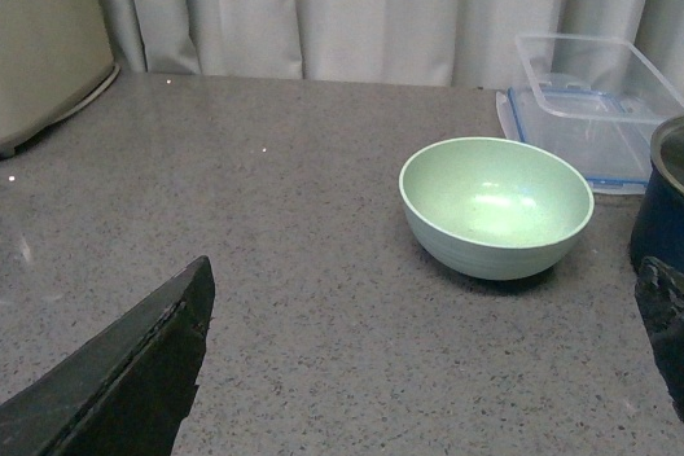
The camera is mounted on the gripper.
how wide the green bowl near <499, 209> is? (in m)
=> 0.126 meters
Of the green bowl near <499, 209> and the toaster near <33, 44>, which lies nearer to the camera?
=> the green bowl
